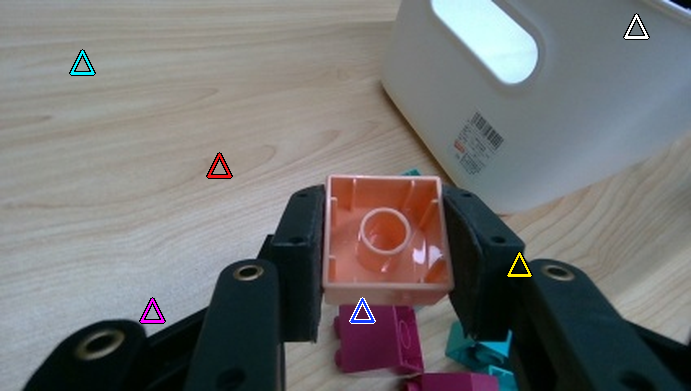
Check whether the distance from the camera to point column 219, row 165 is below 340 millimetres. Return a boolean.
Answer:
True
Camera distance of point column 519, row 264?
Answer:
73 millimetres
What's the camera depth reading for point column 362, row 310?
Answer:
167 millimetres
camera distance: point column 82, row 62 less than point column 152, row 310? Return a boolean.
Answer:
False
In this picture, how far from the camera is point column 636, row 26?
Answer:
135 millimetres
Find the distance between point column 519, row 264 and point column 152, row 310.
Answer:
160 millimetres
